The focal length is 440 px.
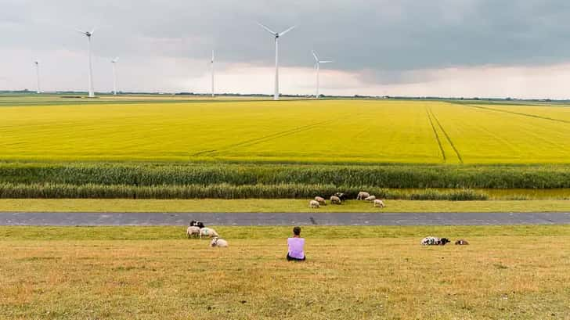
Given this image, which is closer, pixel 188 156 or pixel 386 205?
pixel 386 205

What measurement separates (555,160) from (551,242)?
113 feet

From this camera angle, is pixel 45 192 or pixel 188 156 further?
pixel 188 156

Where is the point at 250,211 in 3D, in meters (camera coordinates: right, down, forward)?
(-2.33, 3.46, 29.28)

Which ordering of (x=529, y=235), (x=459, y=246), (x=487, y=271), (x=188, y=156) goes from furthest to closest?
(x=188, y=156) > (x=529, y=235) > (x=459, y=246) > (x=487, y=271)

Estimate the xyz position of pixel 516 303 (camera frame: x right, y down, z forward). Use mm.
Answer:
(5888, 3646, 11141)

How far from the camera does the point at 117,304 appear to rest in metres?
10.6

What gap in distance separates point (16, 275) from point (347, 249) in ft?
38.9

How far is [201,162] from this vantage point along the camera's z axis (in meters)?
44.4

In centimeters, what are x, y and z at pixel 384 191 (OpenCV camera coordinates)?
(825, 259, 3619)

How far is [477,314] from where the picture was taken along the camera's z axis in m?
10.4

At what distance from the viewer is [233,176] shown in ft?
131

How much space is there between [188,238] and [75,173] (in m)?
22.2

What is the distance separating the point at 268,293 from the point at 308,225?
14.6m

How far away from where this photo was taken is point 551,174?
42.7 metres

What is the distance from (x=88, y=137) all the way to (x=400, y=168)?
42474 mm

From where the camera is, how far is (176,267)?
1405 cm

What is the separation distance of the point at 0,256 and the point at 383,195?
27002mm

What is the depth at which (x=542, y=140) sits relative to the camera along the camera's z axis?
66.7 meters

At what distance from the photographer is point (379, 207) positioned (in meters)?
30.9

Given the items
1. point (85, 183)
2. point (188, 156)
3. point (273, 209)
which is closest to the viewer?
point (273, 209)

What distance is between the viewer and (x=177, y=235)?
23.2 meters

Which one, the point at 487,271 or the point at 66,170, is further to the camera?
the point at 66,170
